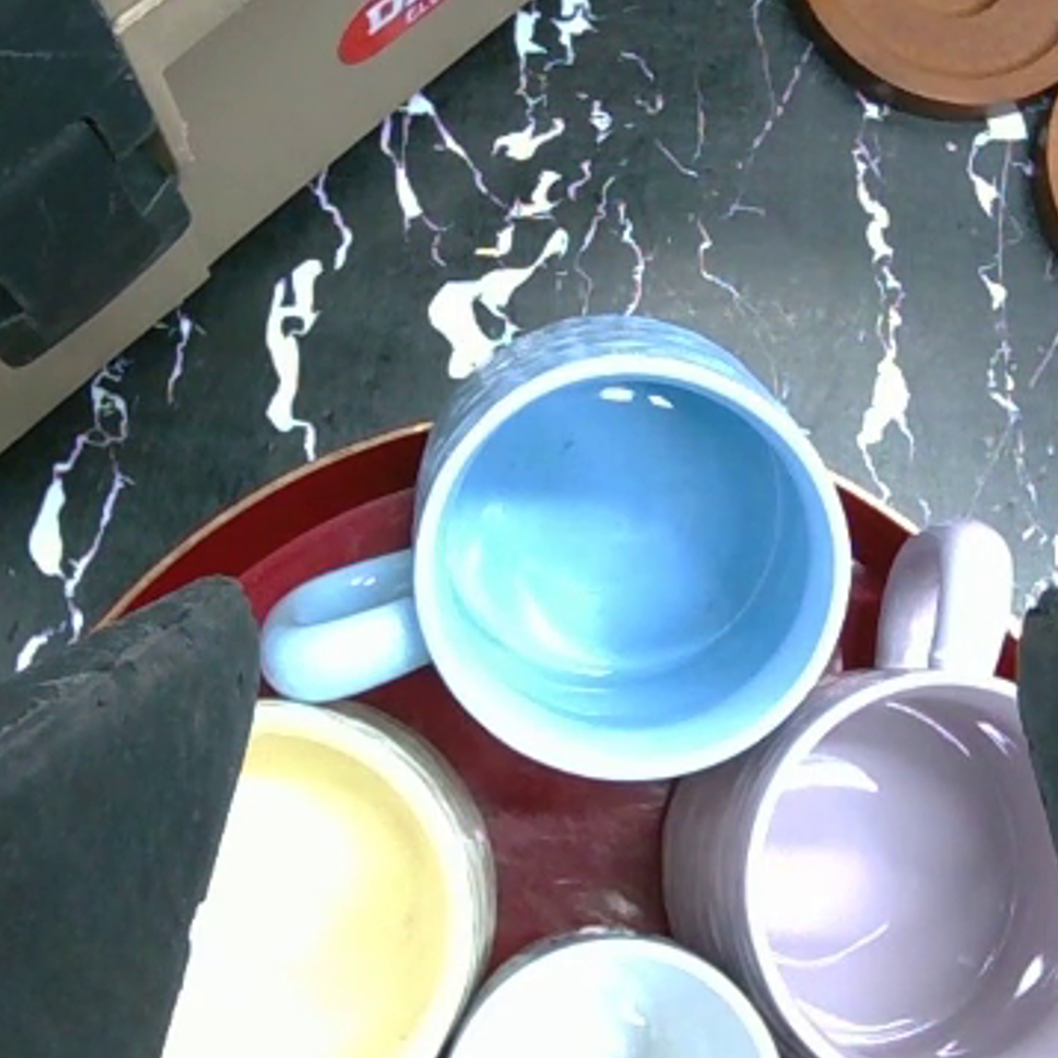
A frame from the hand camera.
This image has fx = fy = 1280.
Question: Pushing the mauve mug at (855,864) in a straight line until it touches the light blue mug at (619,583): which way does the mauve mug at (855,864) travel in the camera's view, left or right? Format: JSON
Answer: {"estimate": "left"}

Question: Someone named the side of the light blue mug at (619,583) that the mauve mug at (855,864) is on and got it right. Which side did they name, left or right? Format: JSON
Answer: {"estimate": "right"}

